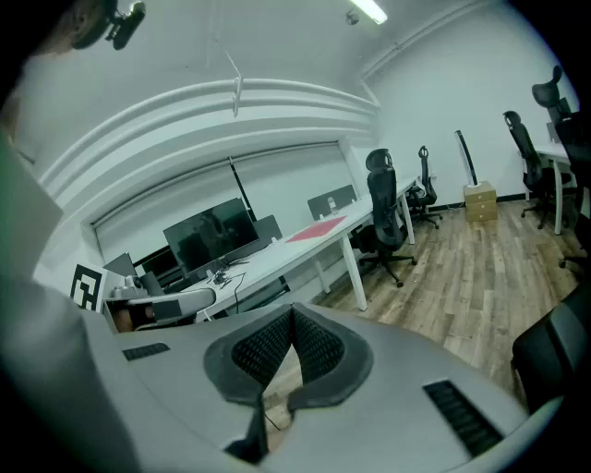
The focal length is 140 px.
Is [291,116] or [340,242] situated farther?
[291,116]

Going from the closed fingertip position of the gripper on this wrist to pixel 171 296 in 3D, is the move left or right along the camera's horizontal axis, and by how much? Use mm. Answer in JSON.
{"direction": "left", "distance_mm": 132}

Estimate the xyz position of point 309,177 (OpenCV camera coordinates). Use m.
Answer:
(0.215, -0.770, 1.827)

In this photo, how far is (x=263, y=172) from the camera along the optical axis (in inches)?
61.45

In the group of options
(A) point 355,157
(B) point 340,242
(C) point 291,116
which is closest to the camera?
(B) point 340,242

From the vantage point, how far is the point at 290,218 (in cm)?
166.1

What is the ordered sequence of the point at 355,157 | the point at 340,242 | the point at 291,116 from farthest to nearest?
the point at 355,157 > the point at 291,116 > the point at 340,242

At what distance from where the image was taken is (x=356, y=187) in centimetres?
220.4

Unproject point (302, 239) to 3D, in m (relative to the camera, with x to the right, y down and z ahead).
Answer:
(0.058, 0.040, 0.975)

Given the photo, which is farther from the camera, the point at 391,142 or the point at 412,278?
the point at 391,142

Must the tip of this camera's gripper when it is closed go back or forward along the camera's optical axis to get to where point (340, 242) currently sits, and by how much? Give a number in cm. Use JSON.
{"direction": "forward", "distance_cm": 83.3}

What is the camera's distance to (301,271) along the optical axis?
1.617m

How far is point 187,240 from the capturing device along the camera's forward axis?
0.842 metres

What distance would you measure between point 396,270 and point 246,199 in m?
1.797

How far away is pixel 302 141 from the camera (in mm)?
1736

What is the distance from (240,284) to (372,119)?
350.7 centimetres

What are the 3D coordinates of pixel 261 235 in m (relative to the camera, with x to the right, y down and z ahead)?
(-0.287, 0.009, 1.222)

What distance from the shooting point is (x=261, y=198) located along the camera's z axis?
1532mm

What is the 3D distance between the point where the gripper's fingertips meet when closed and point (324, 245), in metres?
0.747

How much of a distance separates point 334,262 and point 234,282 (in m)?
1.423

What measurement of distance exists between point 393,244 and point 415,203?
132.8 cm

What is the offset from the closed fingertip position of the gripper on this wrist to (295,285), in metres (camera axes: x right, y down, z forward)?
(0.029, 0.556, 1.476)

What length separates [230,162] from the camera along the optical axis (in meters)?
1.370

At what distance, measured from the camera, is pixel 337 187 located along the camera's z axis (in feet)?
6.645

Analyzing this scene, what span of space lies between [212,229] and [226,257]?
0.280 meters

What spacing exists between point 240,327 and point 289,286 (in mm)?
1585
